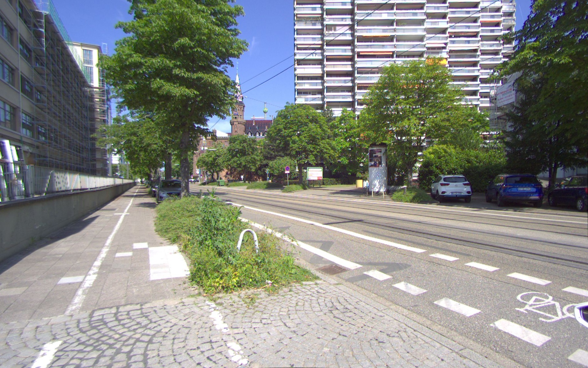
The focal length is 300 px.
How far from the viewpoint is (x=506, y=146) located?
19838 mm

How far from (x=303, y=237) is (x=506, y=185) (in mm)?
12337

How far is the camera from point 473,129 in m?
51.3

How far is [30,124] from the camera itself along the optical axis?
35.9m

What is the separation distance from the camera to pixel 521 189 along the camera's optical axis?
47.6 feet

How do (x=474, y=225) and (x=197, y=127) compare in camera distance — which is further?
(x=197, y=127)

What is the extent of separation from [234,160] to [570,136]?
5234 cm

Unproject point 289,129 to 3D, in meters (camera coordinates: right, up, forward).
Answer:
(-0.80, 6.77, 37.68)

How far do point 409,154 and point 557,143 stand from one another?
857cm

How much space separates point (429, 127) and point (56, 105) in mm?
51383

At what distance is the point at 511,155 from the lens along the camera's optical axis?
19.5 metres

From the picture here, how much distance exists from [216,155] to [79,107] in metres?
28.1

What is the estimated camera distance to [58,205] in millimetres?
9009

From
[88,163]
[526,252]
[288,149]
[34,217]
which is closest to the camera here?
[526,252]

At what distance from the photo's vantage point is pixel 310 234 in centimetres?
813

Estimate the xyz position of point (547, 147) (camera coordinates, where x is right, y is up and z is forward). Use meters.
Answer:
(14.77, 2.16, 17.73)

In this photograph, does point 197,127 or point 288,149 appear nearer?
point 197,127

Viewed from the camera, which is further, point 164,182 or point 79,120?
point 79,120

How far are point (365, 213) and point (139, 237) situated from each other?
791 centimetres

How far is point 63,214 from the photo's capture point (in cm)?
957

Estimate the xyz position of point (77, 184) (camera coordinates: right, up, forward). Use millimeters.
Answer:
(-9043, 53, 12455)

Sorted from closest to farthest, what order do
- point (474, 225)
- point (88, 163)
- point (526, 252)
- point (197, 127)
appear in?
1. point (526, 252)
2. point (474, 225)
3. point (197, 127)
4. point (88, 163)

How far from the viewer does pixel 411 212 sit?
1191 centimetres
